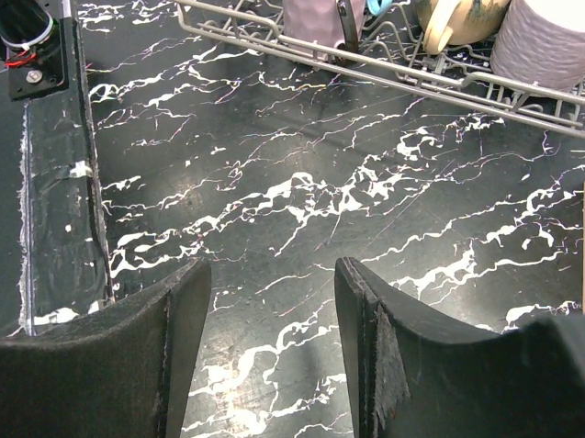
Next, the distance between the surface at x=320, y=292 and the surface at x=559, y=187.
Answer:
9.8 in
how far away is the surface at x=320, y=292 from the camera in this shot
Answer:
12.7 in
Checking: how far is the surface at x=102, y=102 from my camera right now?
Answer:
16.7 in
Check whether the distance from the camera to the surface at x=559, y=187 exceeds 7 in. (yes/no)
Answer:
Yes
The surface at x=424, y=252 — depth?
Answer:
12.9 in
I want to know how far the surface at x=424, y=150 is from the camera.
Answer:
14.5 in
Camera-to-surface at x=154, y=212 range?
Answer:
14.4 in
